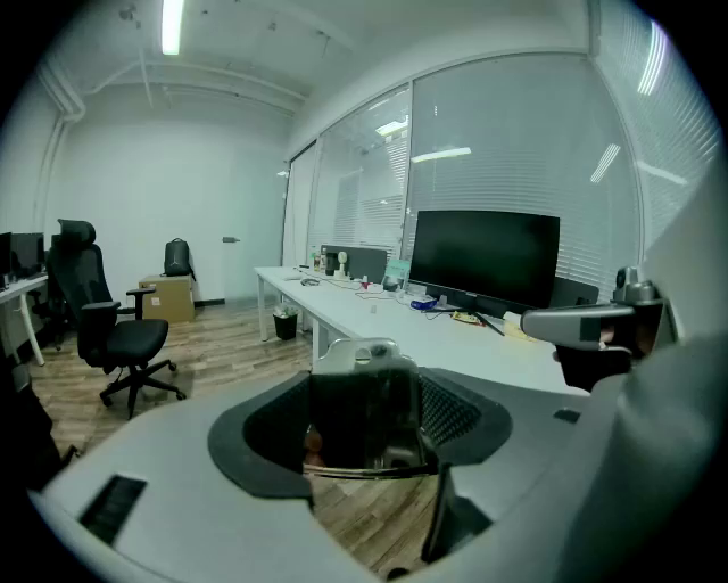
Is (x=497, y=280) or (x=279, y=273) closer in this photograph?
(x=497, y=280)

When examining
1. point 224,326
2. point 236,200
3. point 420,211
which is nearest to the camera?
point 420,211

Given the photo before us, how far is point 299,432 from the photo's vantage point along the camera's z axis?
0.079 meters

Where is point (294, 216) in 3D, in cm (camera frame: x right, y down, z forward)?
(-100.3, -103.7, 225.3)

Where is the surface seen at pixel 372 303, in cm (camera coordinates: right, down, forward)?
(3.8, 6.5, 77.9)

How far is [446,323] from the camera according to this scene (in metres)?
0.608

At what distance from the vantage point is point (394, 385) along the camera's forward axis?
0.091 metres

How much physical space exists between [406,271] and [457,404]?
979 mm

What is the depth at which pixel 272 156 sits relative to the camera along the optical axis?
2087 mm

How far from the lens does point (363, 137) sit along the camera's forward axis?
1.209m

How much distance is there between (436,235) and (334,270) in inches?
34.80

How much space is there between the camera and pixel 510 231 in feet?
1.713

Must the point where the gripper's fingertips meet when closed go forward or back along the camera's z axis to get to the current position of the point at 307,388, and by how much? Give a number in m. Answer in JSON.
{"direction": "back", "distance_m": 0.018}

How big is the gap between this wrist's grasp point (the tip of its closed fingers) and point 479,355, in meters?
0.435

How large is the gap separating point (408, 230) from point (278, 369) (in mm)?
1442

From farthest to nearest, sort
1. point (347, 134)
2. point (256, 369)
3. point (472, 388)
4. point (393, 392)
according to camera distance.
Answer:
point (347, 134) → point (256, 369) → point (393, 392) → point (472, 388)

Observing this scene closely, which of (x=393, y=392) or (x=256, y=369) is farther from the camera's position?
(x=256, y=369)

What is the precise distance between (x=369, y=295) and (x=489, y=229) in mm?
642

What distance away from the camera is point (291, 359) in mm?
1417

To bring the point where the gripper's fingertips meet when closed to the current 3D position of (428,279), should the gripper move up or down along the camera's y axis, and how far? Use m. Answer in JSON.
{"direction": "up", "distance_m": 0.099}

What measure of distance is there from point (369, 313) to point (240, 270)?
2.415 m

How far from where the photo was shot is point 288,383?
0.267ft

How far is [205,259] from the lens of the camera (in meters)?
1.833

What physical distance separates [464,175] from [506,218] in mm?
390

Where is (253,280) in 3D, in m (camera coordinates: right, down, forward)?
(-1.683, -0.131, 2.340)

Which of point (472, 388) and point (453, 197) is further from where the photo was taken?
point (453, 197)

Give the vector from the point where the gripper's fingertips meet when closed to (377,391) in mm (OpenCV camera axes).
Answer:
(-1, 5, -21)
